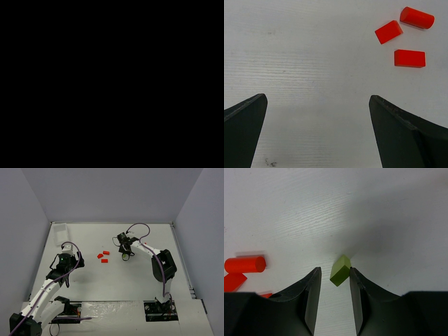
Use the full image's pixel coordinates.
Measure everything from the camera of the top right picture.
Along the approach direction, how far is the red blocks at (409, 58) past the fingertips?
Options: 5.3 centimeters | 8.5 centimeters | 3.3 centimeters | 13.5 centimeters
13.5 centimeters
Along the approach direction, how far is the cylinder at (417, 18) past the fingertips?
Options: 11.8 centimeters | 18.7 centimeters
18.7 centimeters
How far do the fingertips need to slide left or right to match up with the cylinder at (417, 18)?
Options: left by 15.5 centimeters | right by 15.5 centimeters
right by 15.5 centimeters
